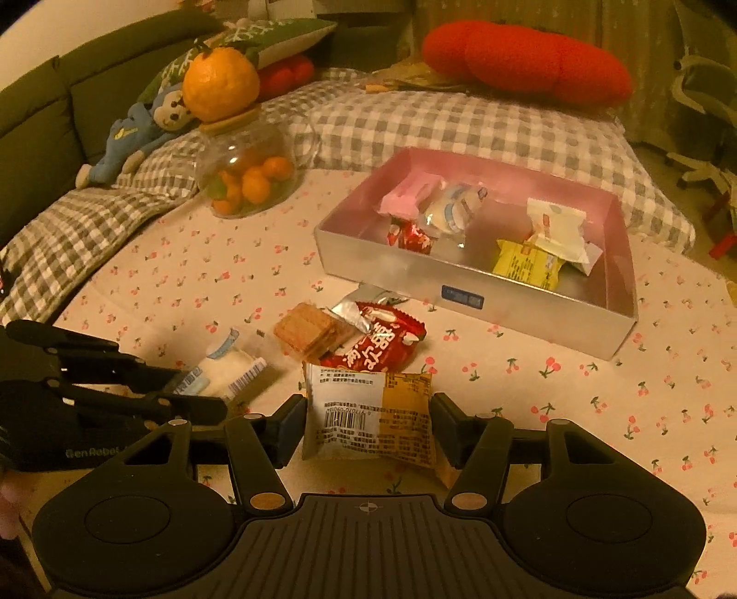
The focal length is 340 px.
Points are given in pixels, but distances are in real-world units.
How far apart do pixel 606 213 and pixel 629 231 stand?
4.4cm

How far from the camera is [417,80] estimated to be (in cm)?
49.3

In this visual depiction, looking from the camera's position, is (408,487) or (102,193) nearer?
(408,487)

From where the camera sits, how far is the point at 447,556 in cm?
4.2

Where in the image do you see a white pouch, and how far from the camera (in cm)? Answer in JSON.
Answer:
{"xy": [558, 228], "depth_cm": 27.3}

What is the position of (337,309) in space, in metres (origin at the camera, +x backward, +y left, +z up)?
(-0.249, 0.023, 0.006)

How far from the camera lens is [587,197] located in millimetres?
307

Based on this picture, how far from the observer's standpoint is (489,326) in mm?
245

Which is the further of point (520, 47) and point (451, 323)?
point (520, 47)

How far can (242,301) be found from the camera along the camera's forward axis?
11.80 inches

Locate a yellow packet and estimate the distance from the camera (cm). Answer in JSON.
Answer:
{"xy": [525, 263], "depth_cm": 24.9}

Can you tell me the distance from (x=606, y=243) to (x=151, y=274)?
0.518 meters

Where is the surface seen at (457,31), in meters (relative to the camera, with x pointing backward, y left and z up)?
(-0.389, -0.138, 0.452)

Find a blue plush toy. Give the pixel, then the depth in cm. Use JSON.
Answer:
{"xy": [134, 138], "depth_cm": 52.4}

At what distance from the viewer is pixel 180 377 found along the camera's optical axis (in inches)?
7.76

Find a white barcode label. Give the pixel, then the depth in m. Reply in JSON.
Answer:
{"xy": [369, 415], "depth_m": 0.142}

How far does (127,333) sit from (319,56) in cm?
82.6

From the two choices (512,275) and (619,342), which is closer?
(619,342)

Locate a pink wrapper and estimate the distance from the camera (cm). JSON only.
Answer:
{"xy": [408, 196], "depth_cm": 32.2}

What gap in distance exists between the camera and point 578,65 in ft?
1.051

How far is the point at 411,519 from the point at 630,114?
216.8 centimetres

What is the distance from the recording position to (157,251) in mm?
392
